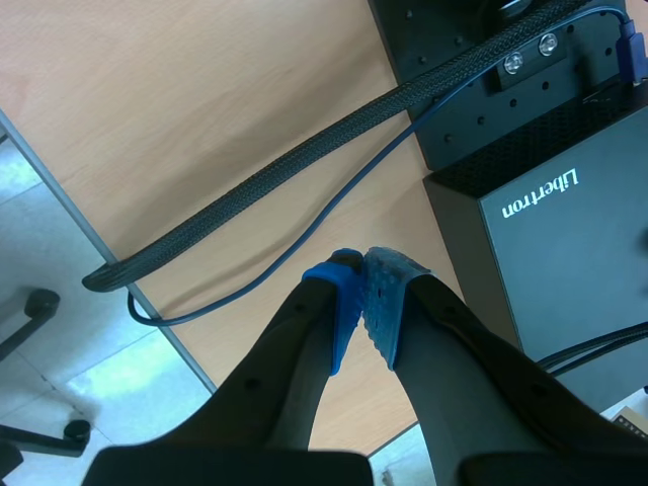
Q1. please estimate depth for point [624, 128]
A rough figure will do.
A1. Maybe 10 in.

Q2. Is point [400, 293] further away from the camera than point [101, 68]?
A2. No

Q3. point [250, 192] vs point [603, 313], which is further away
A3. Looks like point [603, 313].

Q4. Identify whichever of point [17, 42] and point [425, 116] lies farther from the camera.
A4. Point [425, 116].

